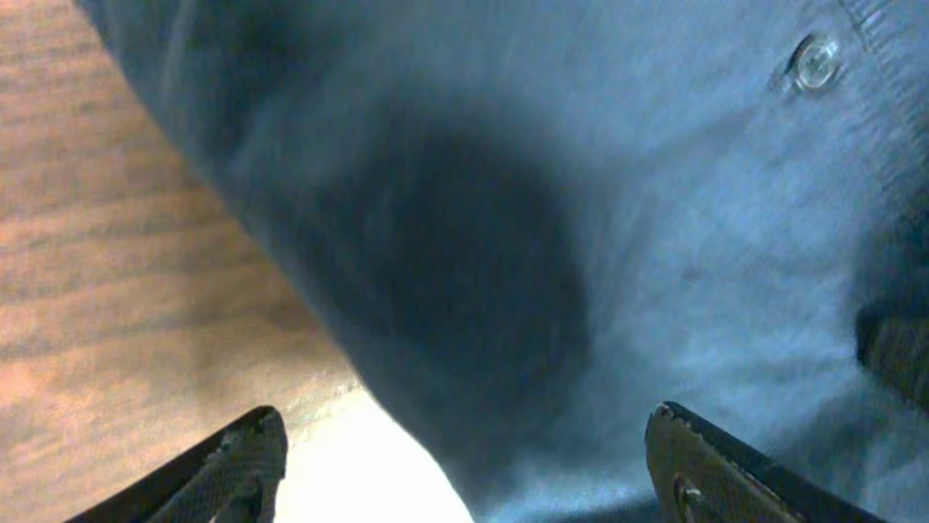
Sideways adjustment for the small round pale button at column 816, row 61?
4.2 inches to the right

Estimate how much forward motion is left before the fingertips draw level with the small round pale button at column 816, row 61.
3.3 inches

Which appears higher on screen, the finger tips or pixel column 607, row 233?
pixel column 607, row 233

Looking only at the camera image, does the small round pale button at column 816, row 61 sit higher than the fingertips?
yes

